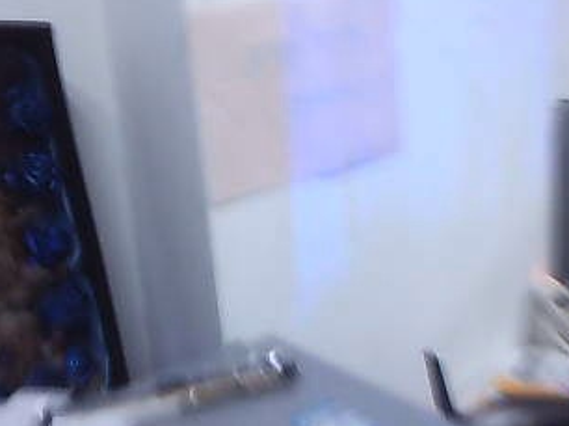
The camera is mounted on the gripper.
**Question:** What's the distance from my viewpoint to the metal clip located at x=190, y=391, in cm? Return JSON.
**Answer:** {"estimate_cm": 72.9}

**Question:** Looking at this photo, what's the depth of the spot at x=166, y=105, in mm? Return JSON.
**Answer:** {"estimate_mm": 971}

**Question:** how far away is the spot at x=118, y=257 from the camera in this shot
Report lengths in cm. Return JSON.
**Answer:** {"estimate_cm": 108.4}

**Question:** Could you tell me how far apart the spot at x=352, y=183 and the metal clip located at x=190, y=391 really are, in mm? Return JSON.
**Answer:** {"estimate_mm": 402}

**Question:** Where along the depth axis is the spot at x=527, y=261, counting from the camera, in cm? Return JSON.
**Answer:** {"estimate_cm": 127.5}

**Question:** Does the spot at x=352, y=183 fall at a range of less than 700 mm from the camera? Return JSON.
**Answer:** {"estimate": false}

